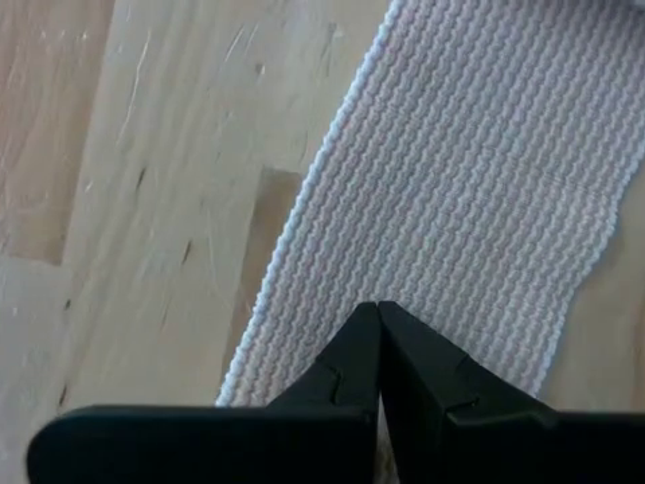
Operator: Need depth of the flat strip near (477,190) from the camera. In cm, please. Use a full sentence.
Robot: Along the camera's viewing axis, the flat strip near (477,190) is 10.5 cm out.
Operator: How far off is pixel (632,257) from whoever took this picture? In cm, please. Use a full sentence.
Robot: The distance from the camera to pixel (632,257) is 11.1 cm.
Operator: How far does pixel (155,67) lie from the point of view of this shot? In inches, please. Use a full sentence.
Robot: The estimated depth of pixel (155,67) from the camera is 4.2 in.
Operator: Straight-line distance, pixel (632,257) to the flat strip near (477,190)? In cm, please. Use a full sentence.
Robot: The segment joining pixel (632,257) and the flat strip near (477,190) has a length of 4.7 cm.
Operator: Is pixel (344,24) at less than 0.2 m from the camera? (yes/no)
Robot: Yes.
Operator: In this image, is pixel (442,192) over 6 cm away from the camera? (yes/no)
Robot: Yes.
